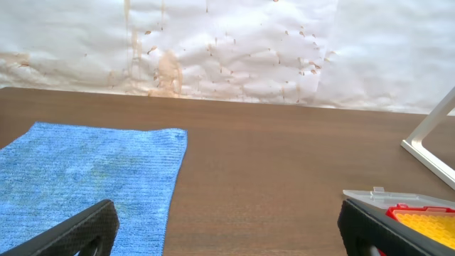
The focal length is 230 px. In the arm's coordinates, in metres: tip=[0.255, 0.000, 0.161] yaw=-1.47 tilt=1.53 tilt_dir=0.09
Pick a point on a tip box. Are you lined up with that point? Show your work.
Tip box: pixel (426, 216)
Spot straight below the gripper: below the picture
Offset right in the picture ≈ 0.227 m
Offset up in the picture ≈ 0.120 m
Picture right, in the arm's axes = (cos(yaw), sin(yaw)) = (cos(-1.47), sin(-1.47)) = (0.101, -0.995)
Picture up, in the arm's axes = (-sin(yaw), cos(yaw)) = (0.995, 0.101)
Move = offset right · picture right + offset up · picture up = 0.227 · (0.101, -0.995) + 0.120 · (0.995, 0.101) = (0.142, -0.214) m
New position = tip + move = (0.255, 0.000) + (0.142, -0.214) = (0.397, -0.214) m
Length of the move = √(0.142² + (-0.214)²) = 0.257 m
Lined up (within 0.02 m)? 0.257 ≥ 0.02, so no
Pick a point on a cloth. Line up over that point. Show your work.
Cloth: pixel (86, 178)
Spot straight below the gripper: below the picture
Offset right in the picture ≈ -0.197 m
Offset up in the picture ≈ 0.178 m
Picture right, in the arm's axes = (cos(yaw), sin(yaw)) = (cos(-1.47), sin(-1.47)) = (0.101, -0.995)
Picture up, in the arm's axes = (-sin(yaw), cos(yaw)) = (0.995, 0.101)
Move = offset right · picture right + offset up · picture up = -0.197 · (0.101, -0.995) + 0.178 · (0.995, 0.101) = (0.157, 0.214) m
New position = tip + move = (0.255, 0.000) + (0.157, 0.214) = (0.412, 0.214) m
Length of the move = √(0.157² + 0.214²) = 0.265 m
Lined up before the move (within 0.02 m)? 0.265 ≥ 0.02, so no
